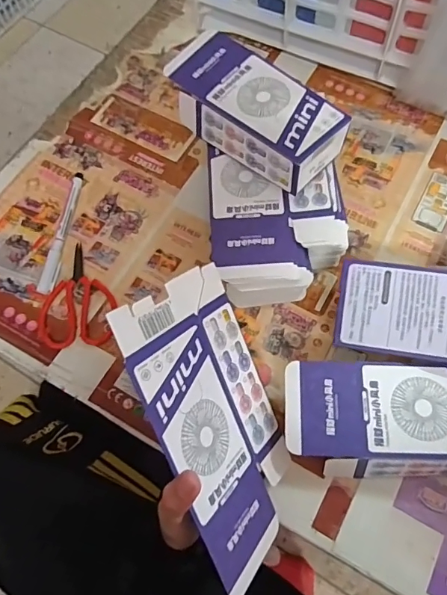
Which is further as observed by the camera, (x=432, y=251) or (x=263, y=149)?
(x=432, y=251)

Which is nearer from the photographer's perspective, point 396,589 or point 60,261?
point 396,589

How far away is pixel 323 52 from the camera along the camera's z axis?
21.70 inches

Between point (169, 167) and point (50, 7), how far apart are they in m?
1.667

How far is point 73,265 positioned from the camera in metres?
0.470

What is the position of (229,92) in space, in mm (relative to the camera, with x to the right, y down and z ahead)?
(7, -203, 441)

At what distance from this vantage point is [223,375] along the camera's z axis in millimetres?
350

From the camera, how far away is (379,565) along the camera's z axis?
35.8 centimetres

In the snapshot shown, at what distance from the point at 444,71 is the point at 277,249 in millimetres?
246

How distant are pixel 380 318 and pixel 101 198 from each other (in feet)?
1.066

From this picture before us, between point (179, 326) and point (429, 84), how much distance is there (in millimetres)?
383

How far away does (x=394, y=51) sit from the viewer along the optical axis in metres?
0.495

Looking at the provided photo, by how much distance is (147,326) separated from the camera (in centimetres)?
29.7

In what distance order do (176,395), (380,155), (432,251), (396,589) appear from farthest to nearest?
(380,155) → (432,251) → (396,589) → (176,395)

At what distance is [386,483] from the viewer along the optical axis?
38.5 centimetres

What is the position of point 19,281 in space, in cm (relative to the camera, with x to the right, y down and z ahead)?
(-21.1, -1.7, 47.1)

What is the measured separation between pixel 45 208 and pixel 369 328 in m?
0.367

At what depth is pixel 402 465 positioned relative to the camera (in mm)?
359

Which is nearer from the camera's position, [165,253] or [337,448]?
[337,448]

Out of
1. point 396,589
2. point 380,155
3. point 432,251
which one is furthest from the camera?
point 380,155

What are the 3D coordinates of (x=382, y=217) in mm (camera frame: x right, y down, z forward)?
(176, -88, 487)

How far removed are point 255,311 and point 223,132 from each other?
0.182 metres

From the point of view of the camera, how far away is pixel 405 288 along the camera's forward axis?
37.9 centimetres
